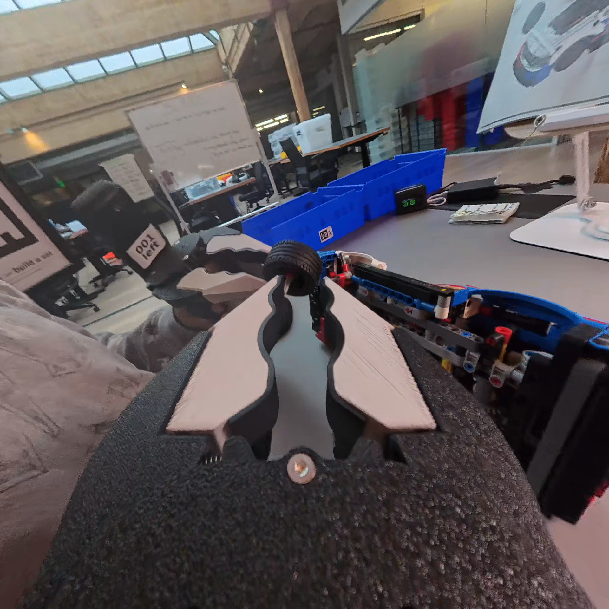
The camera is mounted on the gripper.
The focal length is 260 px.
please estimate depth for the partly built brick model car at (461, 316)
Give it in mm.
183 mm.
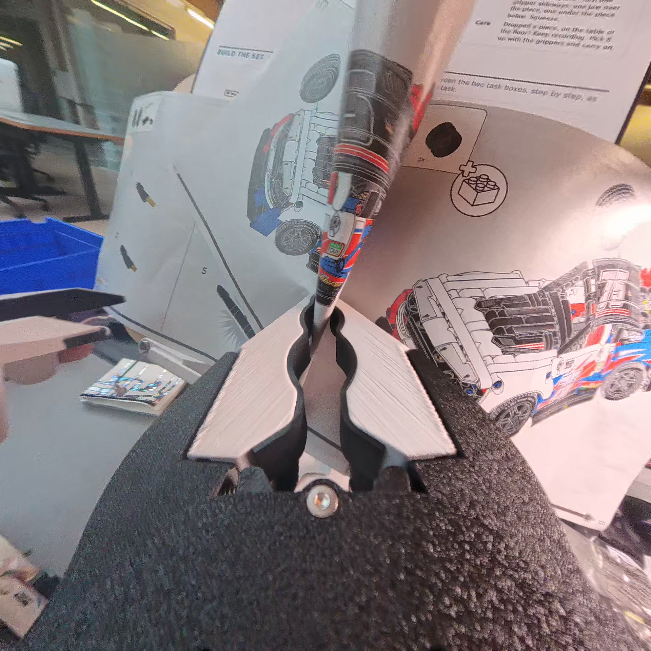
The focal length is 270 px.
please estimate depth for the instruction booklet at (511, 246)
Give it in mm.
142 mm.
